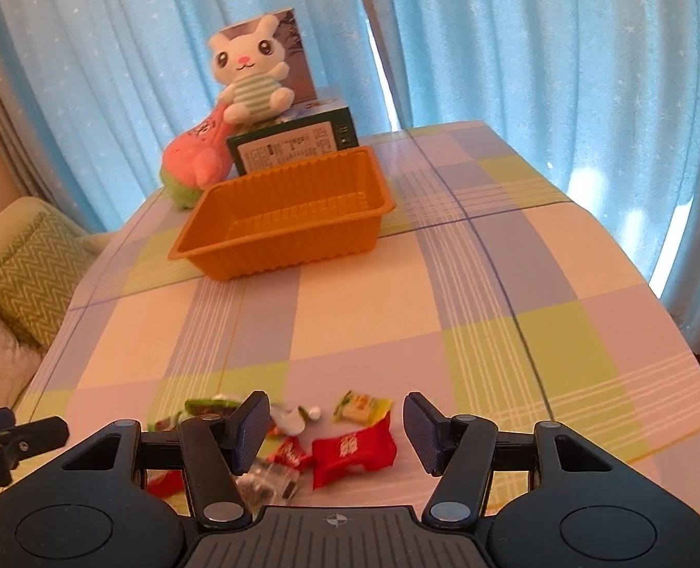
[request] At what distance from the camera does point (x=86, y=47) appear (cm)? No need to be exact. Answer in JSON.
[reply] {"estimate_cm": 81}
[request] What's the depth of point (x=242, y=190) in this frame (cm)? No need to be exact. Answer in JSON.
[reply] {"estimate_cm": 58}
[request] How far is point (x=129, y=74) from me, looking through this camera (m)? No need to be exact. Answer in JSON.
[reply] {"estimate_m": 0.86}
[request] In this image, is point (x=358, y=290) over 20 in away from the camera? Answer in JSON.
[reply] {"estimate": false}
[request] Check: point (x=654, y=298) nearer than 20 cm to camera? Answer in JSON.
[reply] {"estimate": false}
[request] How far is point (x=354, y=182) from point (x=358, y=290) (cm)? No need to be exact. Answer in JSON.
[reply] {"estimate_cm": 22}
